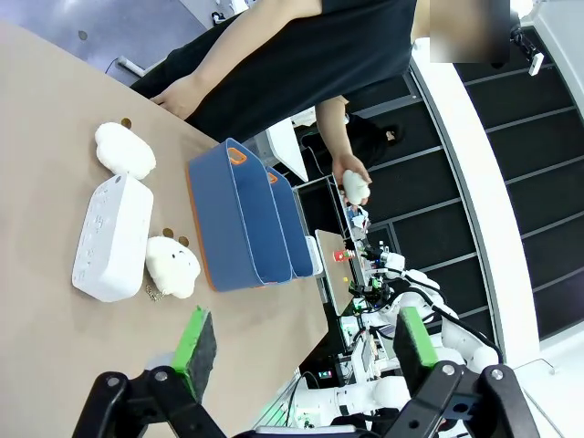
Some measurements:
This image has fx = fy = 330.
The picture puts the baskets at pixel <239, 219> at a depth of 0.54 m.
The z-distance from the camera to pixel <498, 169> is 4.10 m.
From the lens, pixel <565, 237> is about 3.73 m away.
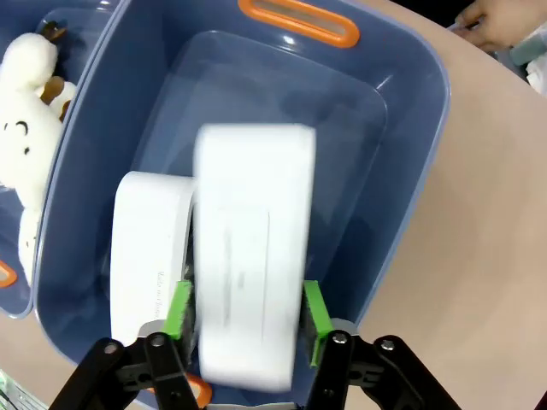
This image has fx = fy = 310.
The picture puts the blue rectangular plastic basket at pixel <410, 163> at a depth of 0.16 m.
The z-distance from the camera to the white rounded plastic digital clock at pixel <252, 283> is 0.16 m.
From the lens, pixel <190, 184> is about 0.17 m away.
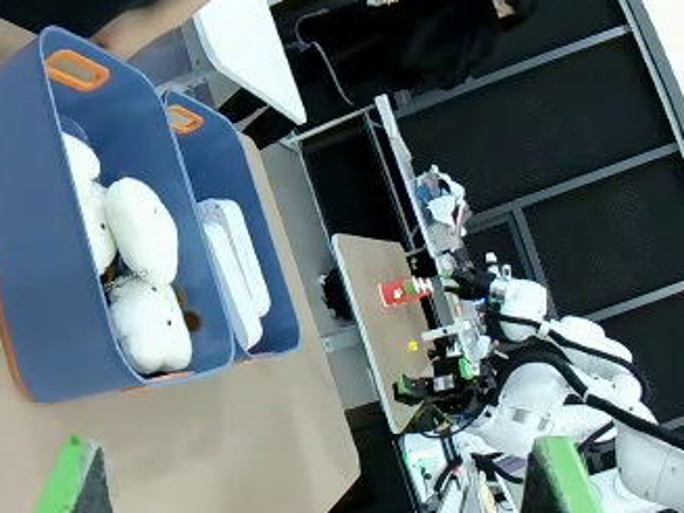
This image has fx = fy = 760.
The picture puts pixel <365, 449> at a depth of 2.34 m.
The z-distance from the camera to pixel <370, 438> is 2.33 m.
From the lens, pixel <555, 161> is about 4.86 m away.
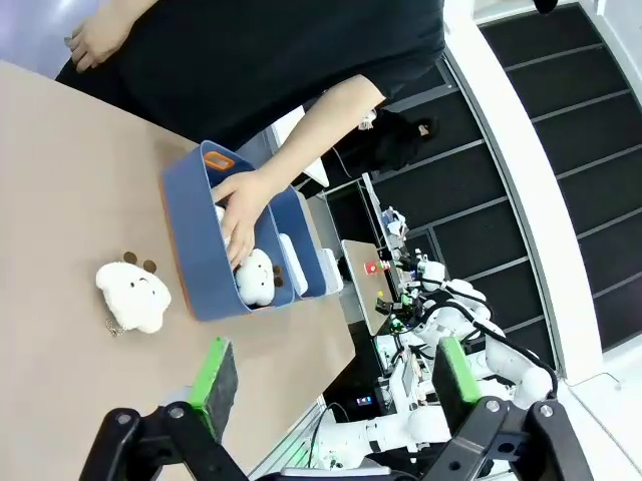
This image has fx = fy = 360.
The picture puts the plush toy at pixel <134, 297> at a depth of 0.37 m.
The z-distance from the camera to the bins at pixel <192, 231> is 0.51 m.
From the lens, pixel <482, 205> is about 4.61 m away.
